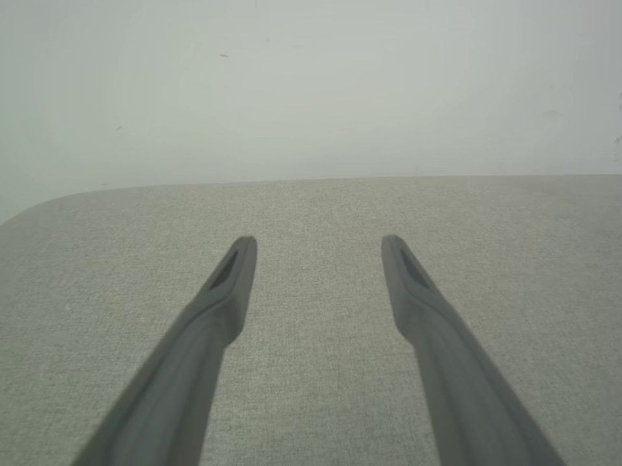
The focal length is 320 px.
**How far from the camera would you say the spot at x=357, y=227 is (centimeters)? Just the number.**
35.4

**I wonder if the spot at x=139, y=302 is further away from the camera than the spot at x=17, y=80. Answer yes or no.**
no

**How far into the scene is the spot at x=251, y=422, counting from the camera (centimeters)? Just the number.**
19.2

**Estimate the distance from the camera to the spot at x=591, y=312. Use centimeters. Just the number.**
24.5

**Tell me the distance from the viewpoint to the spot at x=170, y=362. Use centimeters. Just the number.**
6.7

